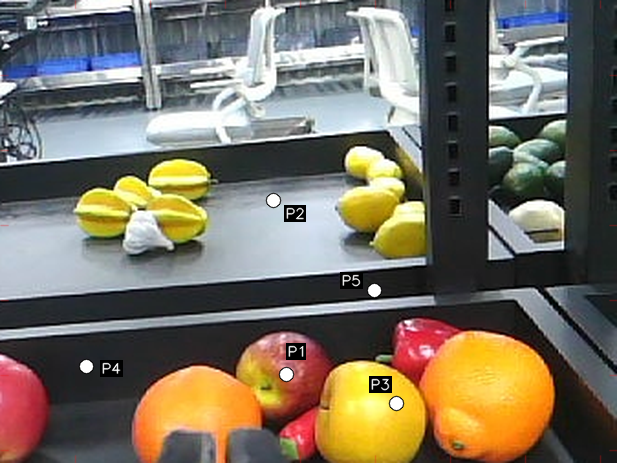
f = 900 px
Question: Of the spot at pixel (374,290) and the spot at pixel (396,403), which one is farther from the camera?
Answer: The spot at pixel (374,290), I'd say.

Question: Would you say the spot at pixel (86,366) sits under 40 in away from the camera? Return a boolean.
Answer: true

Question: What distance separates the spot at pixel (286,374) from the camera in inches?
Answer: Its depth is about 28.8 in.

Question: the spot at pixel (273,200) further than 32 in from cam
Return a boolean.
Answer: true

